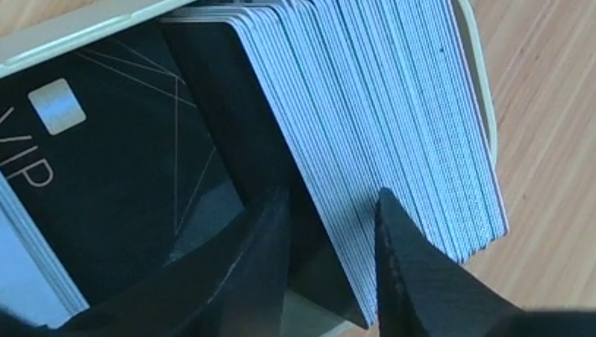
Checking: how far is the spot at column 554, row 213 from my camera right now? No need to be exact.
Around 10 inches
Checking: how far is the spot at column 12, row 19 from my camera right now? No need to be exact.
Around 6 inches
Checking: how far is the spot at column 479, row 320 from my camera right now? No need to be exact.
Around 3 inches
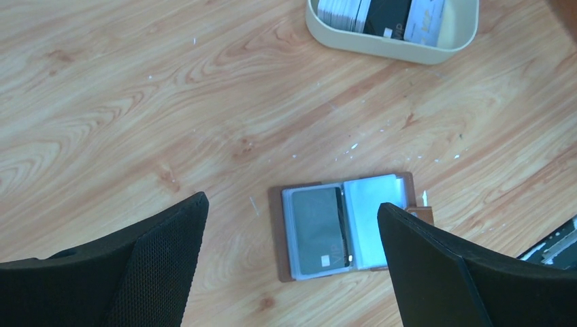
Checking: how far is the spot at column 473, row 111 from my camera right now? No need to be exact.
Around 14 inches
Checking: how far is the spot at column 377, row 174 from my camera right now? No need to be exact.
Around 13 inches
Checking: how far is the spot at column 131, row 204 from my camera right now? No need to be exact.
Around 12 inches
